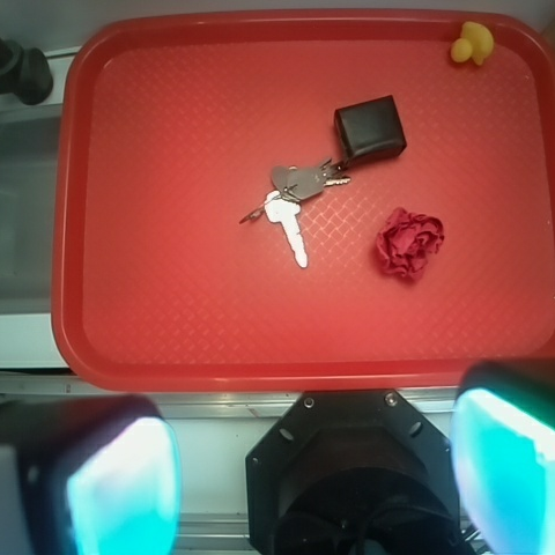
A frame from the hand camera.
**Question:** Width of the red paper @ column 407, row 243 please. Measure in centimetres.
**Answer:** Probably around 4.1 cm.

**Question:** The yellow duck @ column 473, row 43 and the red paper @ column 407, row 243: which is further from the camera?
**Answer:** I'd go with the yellow duck.

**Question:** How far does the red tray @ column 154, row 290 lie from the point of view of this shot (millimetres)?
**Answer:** Roughly 295 mm from the viewpoint.

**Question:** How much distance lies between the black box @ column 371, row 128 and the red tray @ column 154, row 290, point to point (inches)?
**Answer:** Around 8.2 in, point to point.

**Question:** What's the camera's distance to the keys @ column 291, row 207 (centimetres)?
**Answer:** I'd estimate 30.0 cm.

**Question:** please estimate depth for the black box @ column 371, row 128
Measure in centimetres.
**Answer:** 28.9 cm.

